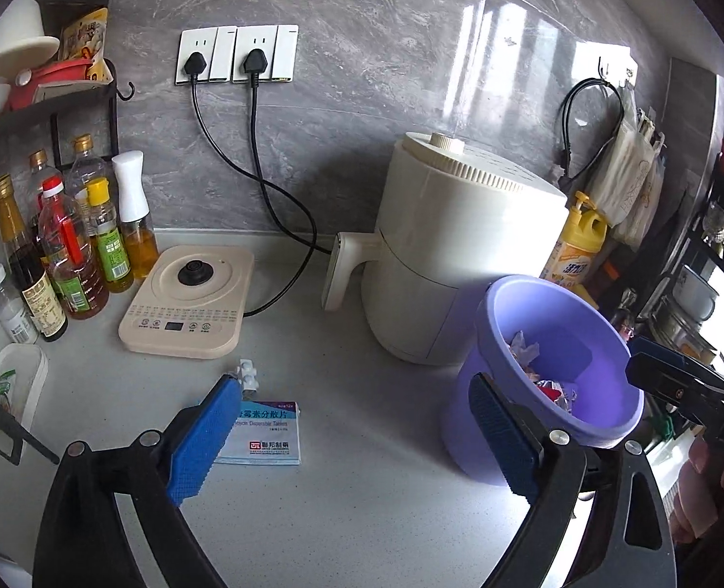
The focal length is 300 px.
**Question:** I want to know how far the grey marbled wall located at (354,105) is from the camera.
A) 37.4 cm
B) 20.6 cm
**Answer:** A

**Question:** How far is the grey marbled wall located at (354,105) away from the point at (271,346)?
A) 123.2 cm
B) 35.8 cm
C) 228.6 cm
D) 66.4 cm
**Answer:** B

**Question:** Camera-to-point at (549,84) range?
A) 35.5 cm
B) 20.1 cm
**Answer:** A

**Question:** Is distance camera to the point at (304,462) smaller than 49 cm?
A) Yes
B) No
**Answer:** A

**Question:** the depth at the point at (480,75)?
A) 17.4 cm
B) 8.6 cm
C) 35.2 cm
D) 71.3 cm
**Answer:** C

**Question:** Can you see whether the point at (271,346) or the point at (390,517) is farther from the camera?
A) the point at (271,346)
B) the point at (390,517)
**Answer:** A

